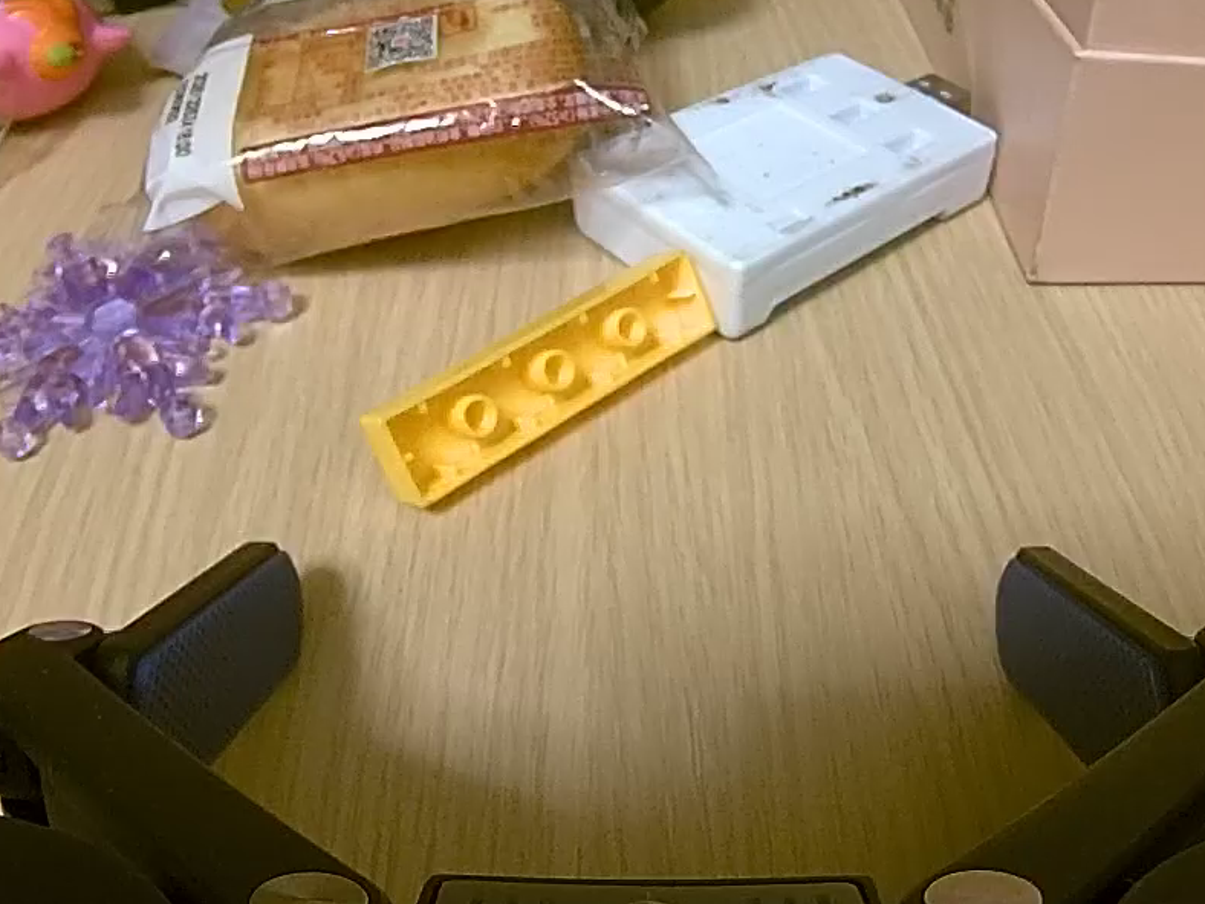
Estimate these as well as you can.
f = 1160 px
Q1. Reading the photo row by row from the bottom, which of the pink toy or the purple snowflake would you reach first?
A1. The purple snowflake

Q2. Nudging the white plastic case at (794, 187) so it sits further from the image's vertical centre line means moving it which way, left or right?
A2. Right

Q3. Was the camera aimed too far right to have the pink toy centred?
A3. Yes

